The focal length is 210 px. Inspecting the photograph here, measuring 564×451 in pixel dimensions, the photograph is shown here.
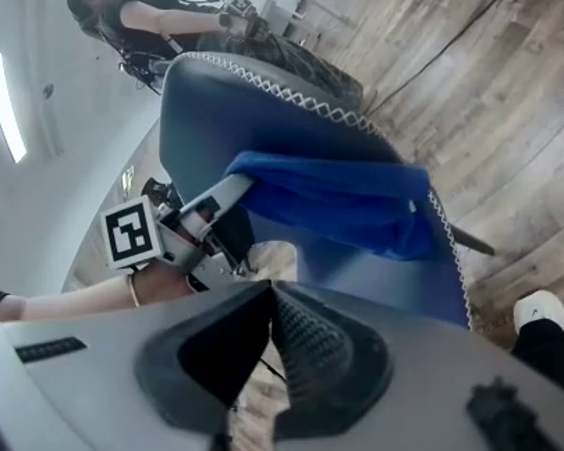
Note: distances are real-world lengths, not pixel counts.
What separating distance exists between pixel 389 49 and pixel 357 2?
1.071 metres

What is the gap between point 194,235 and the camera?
22.3 centimetres

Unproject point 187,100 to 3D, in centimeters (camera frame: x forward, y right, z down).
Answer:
(22.8, -12.7, -16.0)

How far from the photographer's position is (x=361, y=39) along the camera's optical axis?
1136mm

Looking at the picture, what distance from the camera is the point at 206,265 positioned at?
227 mm

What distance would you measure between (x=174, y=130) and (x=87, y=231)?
11.526ft

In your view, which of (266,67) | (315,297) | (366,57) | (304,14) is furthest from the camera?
(304,14)

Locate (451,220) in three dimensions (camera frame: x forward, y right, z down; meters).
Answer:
(0.604, 0.567, 0.010)

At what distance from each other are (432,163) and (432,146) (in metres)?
0.070

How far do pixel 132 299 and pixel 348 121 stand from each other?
0.948 ft

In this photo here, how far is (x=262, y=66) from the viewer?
0.152m

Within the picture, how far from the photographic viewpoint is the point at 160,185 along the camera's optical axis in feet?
5.011

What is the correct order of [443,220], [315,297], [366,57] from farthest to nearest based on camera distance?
[366,57]
[443,220]
[315,297]

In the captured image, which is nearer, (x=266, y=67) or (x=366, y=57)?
(x=266, y=67)

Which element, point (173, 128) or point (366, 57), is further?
point (366, 57)

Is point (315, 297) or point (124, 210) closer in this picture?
point (315, 297)

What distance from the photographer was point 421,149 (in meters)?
0.726

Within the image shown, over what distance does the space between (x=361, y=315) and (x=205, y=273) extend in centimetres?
18.6

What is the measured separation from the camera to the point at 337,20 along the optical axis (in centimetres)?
149.8

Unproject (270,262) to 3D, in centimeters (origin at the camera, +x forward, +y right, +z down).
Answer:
(181.0, -9.3, 31.6)

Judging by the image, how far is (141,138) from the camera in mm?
3543

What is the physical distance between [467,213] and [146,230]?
0.816 m

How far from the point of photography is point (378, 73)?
972mm
